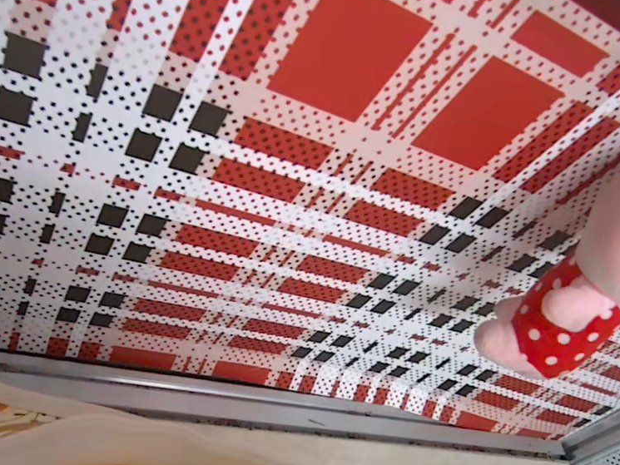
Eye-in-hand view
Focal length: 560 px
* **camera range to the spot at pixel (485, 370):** 72.4 cm
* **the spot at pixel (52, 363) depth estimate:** 49.3 cm
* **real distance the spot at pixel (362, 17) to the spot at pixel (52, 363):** 38.4 cm
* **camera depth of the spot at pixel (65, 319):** 48.1 cm
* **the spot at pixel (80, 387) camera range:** 49.4 cm
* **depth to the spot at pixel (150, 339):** 53.4 cm
